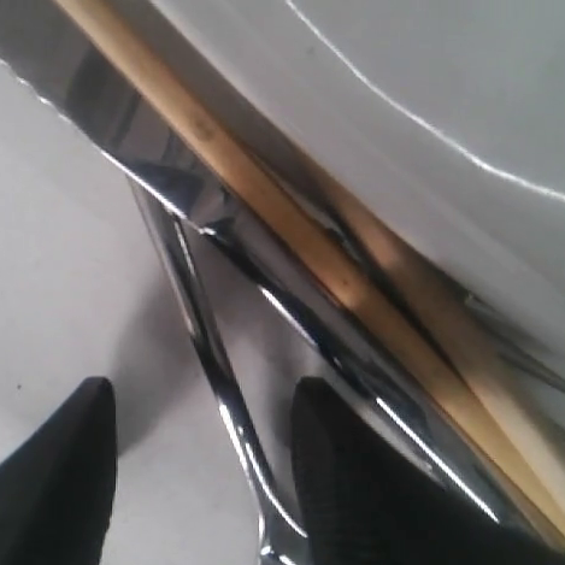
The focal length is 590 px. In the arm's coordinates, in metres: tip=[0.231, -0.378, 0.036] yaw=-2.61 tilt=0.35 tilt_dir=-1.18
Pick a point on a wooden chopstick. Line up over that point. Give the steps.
Wooden chopstick: pixel (158, 84)
Going straight down, the gripper lands at: (202, 414)
Gap right in the picture ≈ -0.009 m
Gap up in the picture ≈ 0.066 m
Picture right, in the arm's axes = (cos(yaw), sin(yaw)) = (cos(-2.61), sin(-2.61)) = (-0.862, -0.507)
Picture up, in the arm's axes = (-sin(yaw), cos(yaw)) = (0.507, -0.862)
Move = gap right * picture right + gap up * picture up = -0.009 * (-0.862, -0.507) + 0.066 * (0.507, -0.862) = (0.041, -0.052) m
New position = tip + move = (0.231, -0.378) + (0.041, -0.052) = (0.272, -0.430) m
Distance to move = sqrt(0.041^2 + (-0.052)^2) = 0.066 m
Lined up before the move (within 0.02 m)? 0.066 >= 0.02, so no
